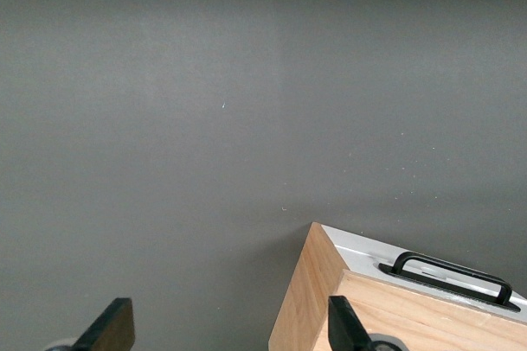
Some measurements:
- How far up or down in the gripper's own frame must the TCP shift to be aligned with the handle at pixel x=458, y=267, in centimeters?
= 6.7 down
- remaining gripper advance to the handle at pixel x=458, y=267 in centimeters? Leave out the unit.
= 28.8
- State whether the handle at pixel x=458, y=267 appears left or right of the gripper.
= right
